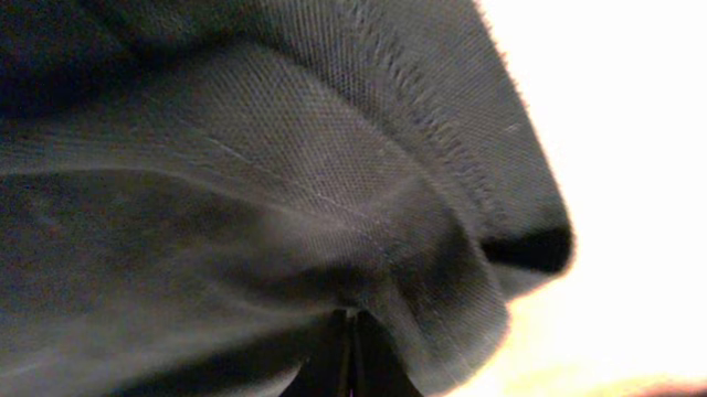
the point at x=99, y=201 range from camera	0.08 m
camera depth of the point at x=650, y=167	0.09 m
the point at x=618, y=142 observed depth	0.08 m
the point at x=699, y=176 depth value	0.09 m
measured distance the point at x=99, y=201 to the point at x=699, y=176	0.15 m
camera-nearest of the point at x=430, y=53 and the point at x=673, y=227	the point at x=430, y=53
